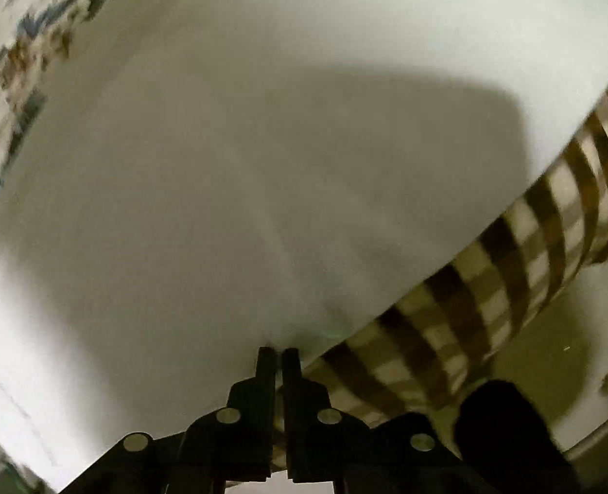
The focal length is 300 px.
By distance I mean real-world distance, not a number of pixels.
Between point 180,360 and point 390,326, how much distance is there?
4.15 inches

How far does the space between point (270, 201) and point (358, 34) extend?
0.289ft

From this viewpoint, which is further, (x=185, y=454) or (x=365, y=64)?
(x=365, y=64)

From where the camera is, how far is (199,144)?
0.402 feet

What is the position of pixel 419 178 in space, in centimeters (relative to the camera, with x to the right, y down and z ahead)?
(4.8, -2.9, 11.6)

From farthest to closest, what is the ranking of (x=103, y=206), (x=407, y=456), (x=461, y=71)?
(x=103, y=206), (x=461, y=71), (x=407, y=456)

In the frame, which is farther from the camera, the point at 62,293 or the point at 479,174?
the point at 62,293

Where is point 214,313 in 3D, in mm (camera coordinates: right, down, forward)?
(-41, 30, 130)

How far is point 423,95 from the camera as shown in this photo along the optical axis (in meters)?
0.108

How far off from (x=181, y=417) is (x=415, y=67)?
0.713ft

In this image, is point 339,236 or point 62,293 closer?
point 339,236

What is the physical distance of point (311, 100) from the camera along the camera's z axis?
0.380ft

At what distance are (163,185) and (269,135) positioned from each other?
0.177 feet

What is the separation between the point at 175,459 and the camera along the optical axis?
0.052 metres

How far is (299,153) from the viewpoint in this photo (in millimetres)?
119

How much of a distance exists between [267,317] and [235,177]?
62mm

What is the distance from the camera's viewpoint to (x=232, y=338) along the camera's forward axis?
0.130 m

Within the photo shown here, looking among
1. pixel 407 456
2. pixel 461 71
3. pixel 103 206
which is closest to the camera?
pixel 407 456

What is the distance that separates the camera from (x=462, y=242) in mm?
118

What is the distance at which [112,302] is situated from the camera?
5.46 inches

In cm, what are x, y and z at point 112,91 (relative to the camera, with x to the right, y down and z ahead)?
(-10.4, -9.1, 12.6)

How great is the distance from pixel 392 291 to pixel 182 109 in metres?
0.126

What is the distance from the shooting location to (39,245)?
0.477 ft
